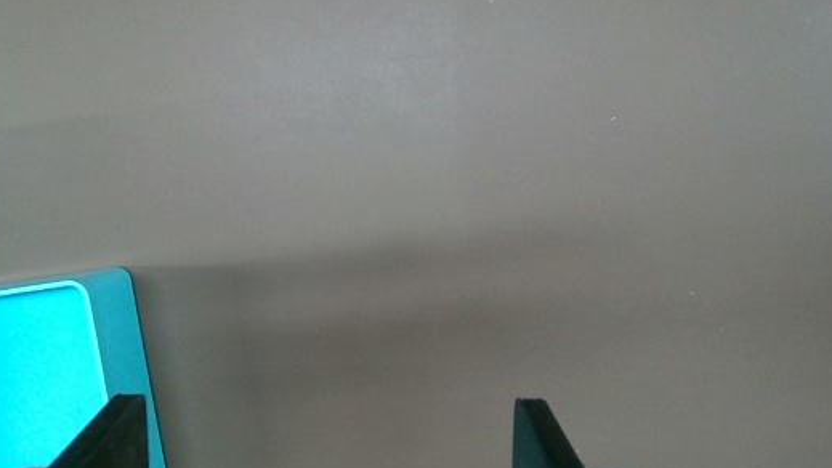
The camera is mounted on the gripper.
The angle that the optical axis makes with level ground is 81°.
